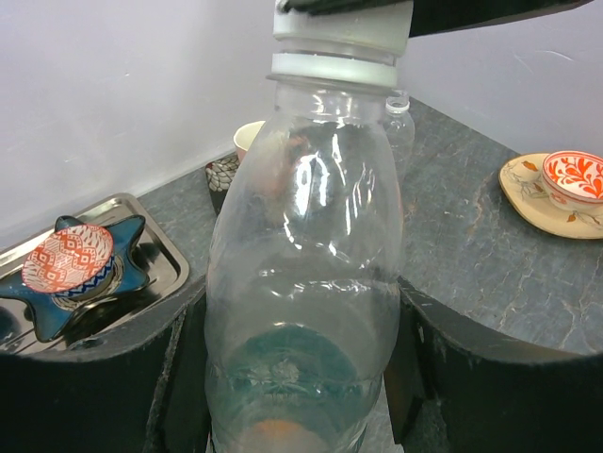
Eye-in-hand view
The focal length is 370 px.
From the viewpoint of this photo, the spot at (308, 372) is 8.3 cm away.
The range offset of the spot at (413, 213) beyond the spot at (276, 73) is 53.5 cm.
Along the camera's viewing axis, the spot at (192, 374) is 9.8 cm out.
The distance from the camera to the spot at (381, 353) is 9.1 cm.
From where the picture was taken, the spot at (353, 166) is about 8.3 cm away.
